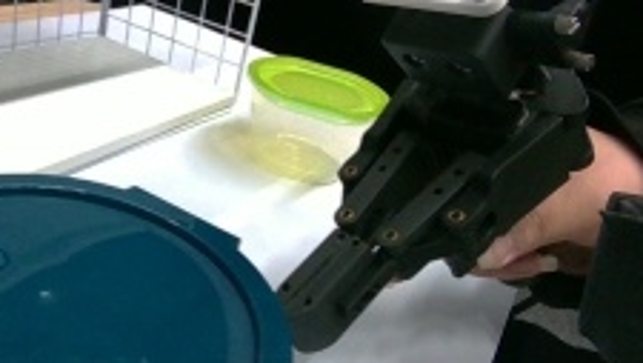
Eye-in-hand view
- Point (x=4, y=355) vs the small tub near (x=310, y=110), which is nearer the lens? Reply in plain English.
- Of point (x=4, y=355) and the small tub near (x=310, y=110), the camera is closer to point (x=4, y=355).
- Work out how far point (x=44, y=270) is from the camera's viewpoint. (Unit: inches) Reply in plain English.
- In this image, the depth of point (x=44, y=270) is roughly 7.1 in.
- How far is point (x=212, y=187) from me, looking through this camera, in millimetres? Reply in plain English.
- The z-distance from the camera to point (x=212, y=187) is 395 mm.
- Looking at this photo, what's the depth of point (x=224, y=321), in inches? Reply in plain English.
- The distance from the camera to point (x=224, y=321) is 7.4 in.
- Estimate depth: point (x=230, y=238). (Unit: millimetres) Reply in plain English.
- The z-distance from the camera to point (x=230, y=238) is 224 mm.
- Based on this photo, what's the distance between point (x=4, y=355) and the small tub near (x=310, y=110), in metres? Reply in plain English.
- The 3D distance between point (x=4, y=355) and the small tub near (x=310, y=110) comes to 0.277 m.
